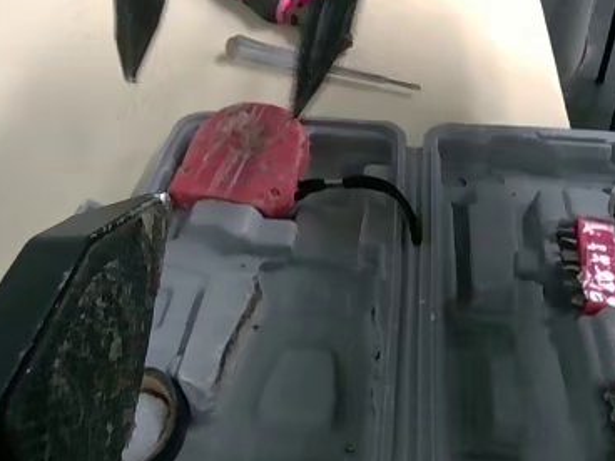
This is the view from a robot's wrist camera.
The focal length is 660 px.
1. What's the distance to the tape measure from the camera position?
12.2 in
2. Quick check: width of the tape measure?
2.3 in
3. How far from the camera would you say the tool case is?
8.6 in
